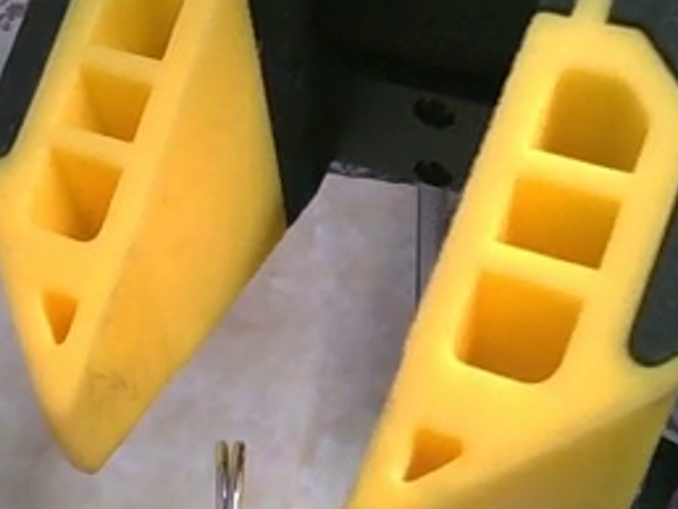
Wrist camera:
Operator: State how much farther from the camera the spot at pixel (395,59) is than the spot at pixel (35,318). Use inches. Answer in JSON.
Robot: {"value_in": 1.7}
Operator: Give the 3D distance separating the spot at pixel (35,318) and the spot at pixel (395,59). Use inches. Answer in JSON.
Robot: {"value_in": 2.8}
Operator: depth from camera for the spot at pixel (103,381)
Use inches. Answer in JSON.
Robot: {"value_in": 4.7}
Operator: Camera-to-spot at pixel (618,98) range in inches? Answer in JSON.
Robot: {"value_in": 4.4}
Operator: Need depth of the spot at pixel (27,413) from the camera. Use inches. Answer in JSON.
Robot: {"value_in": 19.4}
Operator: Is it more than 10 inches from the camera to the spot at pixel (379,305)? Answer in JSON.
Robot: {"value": true}
